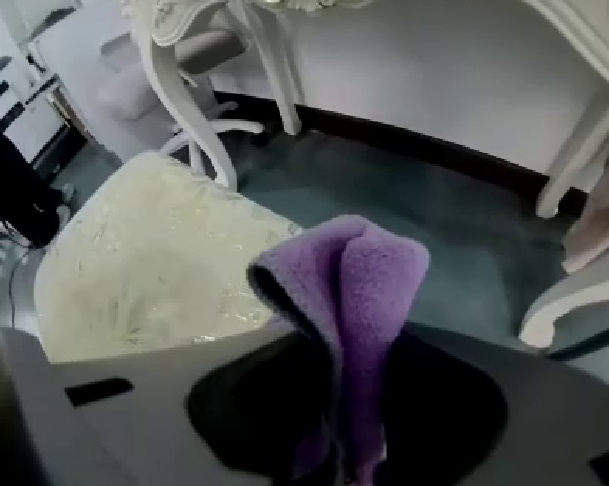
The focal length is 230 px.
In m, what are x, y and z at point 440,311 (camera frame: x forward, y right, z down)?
(0.490, 0.314, 0.174)

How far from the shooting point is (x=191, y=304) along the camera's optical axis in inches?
5.89

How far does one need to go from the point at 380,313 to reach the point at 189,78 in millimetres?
732

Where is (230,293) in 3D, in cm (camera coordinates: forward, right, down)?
(14.7, -4.7, 3.2)

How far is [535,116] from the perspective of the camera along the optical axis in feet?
1.128

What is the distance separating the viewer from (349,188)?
2.382ft

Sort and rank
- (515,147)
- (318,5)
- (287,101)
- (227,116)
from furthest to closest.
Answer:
(227,116), (287,101), (515,147), (318,5)

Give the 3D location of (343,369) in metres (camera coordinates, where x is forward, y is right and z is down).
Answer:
(0.098, 0.015, 0.056)

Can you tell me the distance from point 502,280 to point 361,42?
2.485 feet

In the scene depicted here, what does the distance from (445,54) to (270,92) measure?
715 mm

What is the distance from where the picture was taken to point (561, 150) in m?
0.349

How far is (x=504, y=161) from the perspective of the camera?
0.499 m

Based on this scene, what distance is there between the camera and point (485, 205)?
560 mm

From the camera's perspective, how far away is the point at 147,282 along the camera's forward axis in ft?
0.542

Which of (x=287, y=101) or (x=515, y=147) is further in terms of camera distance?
(x=287, y=101)

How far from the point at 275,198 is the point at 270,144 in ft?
0.977

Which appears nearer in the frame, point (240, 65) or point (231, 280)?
point (231, 280)

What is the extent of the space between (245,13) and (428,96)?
1.962 feet

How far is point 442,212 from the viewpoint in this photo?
0.597 m

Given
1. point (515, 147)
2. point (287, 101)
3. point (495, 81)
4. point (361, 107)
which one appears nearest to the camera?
point (495, 81)

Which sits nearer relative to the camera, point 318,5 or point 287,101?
point 318,5

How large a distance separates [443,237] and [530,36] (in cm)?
54.3

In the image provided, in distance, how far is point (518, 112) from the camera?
36.8 cm
